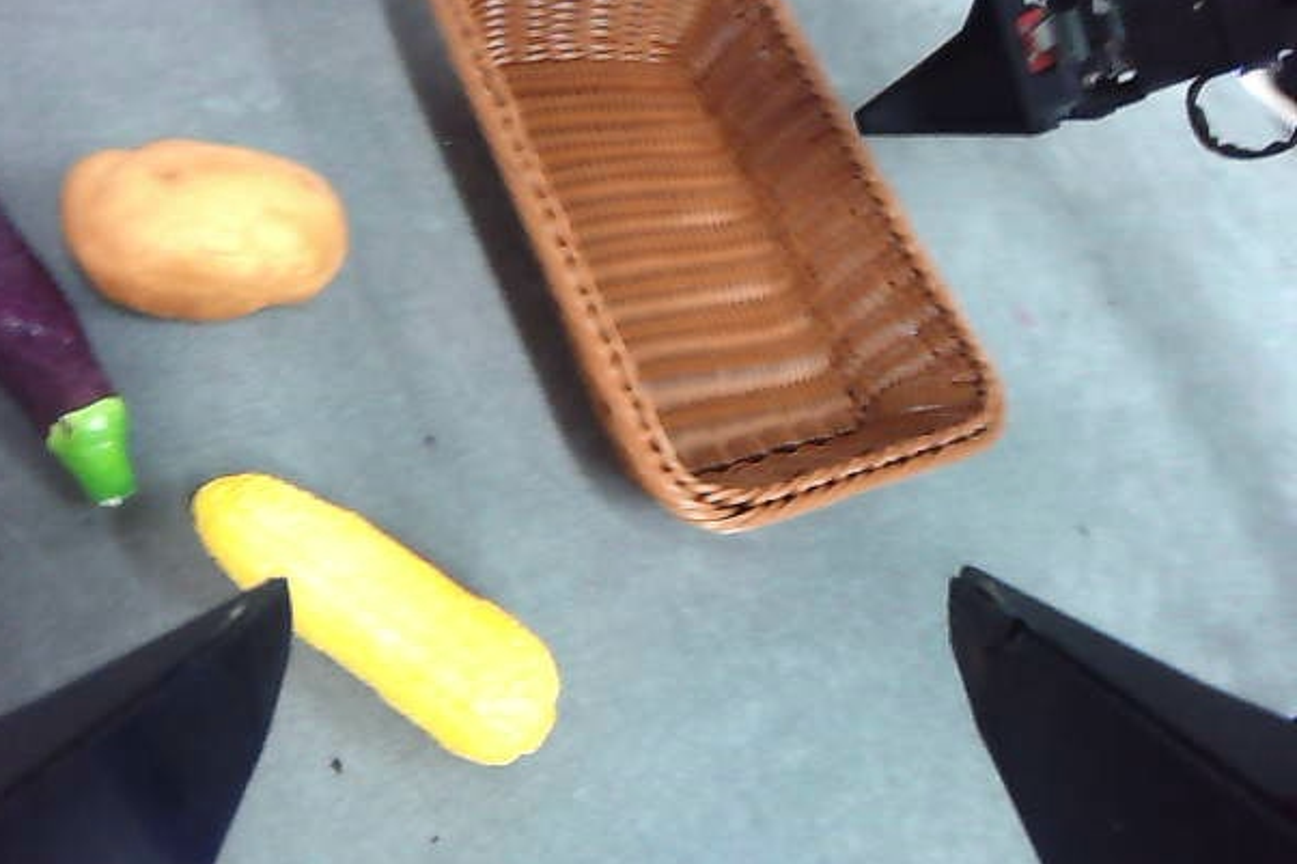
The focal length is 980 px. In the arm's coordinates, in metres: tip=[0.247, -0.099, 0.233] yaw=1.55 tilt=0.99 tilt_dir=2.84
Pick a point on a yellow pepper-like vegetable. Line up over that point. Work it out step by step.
Yellow pepper-like vegetable: pixel (375, 615)
Going straight down, the gripper lands at: (346, 851)
Gap right in the picture ≈ -0.007 m (as if seen from straight overhead; perspective puts the point's pixel right of the landing spot)
Gap up in the picture ≈ 0.061 m
Picture right, in the arm's axes = (cos(yaw), sin(yaw)) = (cos(1.55), sin(1.55)) = (0.021, 1.000)
Picture up, in the arm's axes = (-sin(yaw), cos(yaw)) = (-1.000, 0.021)
Move = gap right × picture right + gap up × picture up = -0.007 × (0.021, 1.000) + 0.061 × (-1.000, 0.021) = (-0.061, -0.006) m
Goal = tip + move = (0.247, -0.099) + (-0.061, -0.006) = (0.186, -0.105) m
Length of the move = √((-0.061)² + (-0.006)²) = 0.061 m
Lined up already (within 0.02 m)? 0.061 ≥ 0.02, so no
